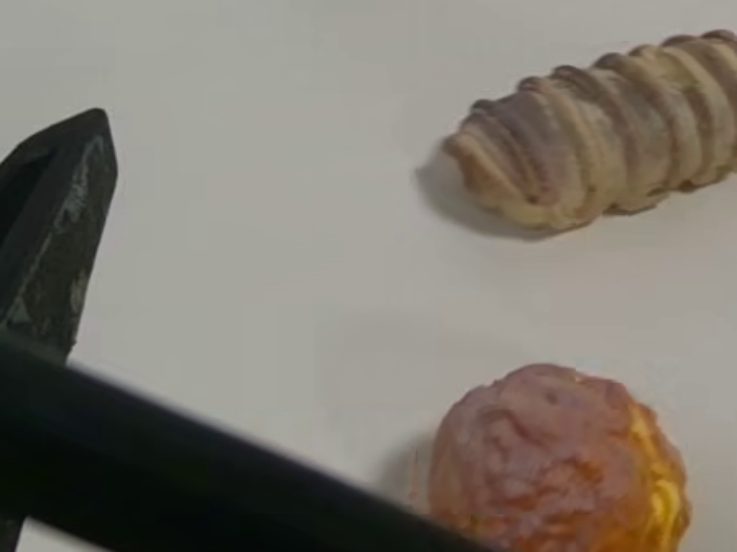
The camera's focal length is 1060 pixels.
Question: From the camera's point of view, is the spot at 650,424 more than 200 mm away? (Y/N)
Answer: Y

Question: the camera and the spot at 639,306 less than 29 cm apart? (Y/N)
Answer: N

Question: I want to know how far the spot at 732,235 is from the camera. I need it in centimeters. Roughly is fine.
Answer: The depth is 40 cm.

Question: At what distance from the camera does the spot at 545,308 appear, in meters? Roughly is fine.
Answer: I'd estimate 0.39 m.

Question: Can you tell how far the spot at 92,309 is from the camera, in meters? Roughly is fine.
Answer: The depth is 0.40 m.

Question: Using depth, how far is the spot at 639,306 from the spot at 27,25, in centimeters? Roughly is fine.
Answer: 35 cm or so.

